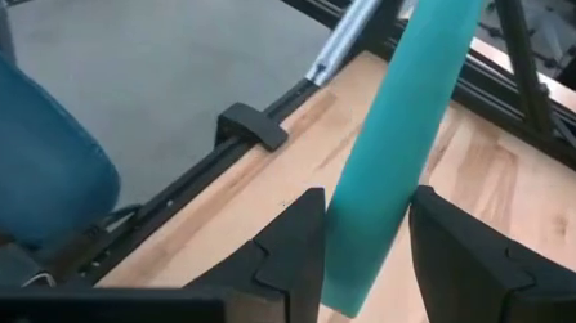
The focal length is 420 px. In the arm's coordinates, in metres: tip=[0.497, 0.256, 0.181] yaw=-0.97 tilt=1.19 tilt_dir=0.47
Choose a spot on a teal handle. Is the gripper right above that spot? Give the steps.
Teal handle: pixel (422, 90)
Spot straight below the gripper: (368, 203)
Error right in the picture: about 0.003 m
Error up in the picture: about 0.013 m
Picture right, in the arm's axes = (cos(yaw), sin(yaw)) = (cos(-0.97), sin(-0.97)) = (0.565, -0.825)
Picture up, in the arm's axes = (-sin(yaw), cos(yaw)) = (0.825, 0.565)
Move = error right * picture right + error up * picture up = 0.003 * (0.565, -0.825) + 0.013 * (0.825, 0.565) = (0.012, 0.005) m
Target = tip + move = (0.497, 0.256) + (0.012, 0.005) = (0.509, 0.261) m
Length of the move = sqrt(0.012^2 + 0.005^2) = 0.013 m
Lined up (within 0.02 m)? 0.013 < 0.02, so yes
